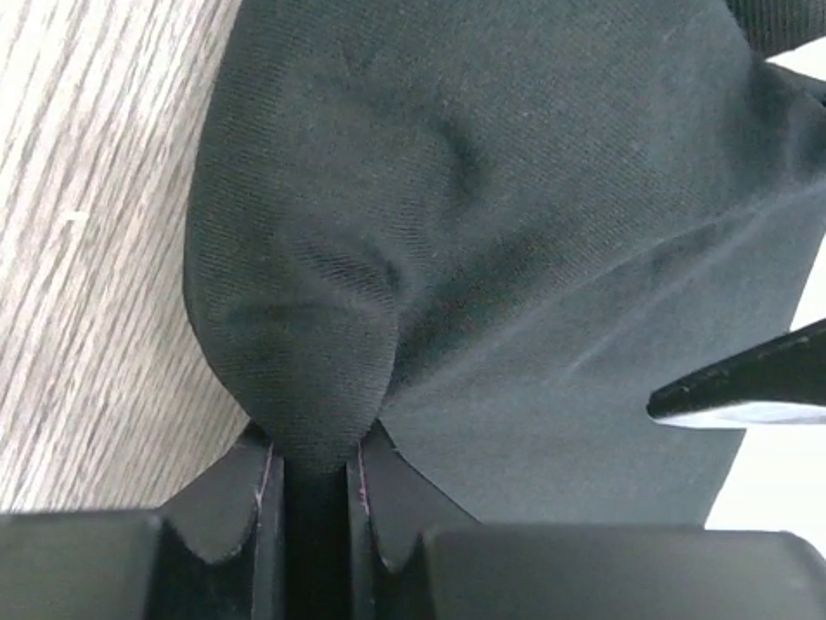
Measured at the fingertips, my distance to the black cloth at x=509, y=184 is 2.5 in.
